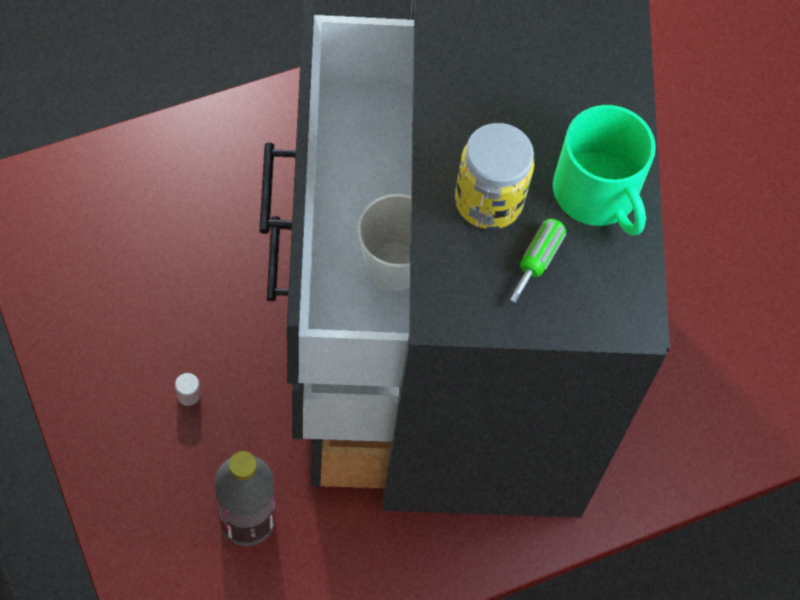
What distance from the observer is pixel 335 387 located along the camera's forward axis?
1882mm

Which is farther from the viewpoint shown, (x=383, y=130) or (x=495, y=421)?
(x=383, y=130)

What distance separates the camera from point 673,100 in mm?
2298

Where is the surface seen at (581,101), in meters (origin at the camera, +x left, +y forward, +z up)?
(-0.188, 1.679, 0.206)

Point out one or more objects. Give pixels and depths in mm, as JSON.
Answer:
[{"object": "cup", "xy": [387, 241], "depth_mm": 1771}, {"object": "screwdriver", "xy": [540, 253], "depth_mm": 1573}]

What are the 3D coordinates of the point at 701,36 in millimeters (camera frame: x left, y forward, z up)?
(-437, 2348, 382)

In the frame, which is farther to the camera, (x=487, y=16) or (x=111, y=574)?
(x=111, y=574)

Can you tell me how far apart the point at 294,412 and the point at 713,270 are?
0.695 m

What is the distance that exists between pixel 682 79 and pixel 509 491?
715mm

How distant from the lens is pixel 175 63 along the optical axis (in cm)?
314.6

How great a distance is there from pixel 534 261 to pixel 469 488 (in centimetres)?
44.9

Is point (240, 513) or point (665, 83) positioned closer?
point (240, 513)

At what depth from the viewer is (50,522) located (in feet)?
8.993

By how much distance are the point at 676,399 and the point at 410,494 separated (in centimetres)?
39.0

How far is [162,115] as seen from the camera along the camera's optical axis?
7.342 feet

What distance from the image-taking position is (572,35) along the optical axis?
1.713 m

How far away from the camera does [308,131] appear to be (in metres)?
1.678

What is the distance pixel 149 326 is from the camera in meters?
2.101
